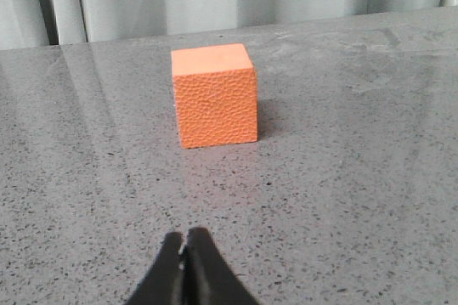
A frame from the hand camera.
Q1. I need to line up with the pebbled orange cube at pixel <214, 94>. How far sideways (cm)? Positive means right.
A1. 1.7

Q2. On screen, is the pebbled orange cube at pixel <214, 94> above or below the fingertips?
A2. above

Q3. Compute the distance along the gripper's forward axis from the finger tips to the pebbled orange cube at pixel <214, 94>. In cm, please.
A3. 19.5

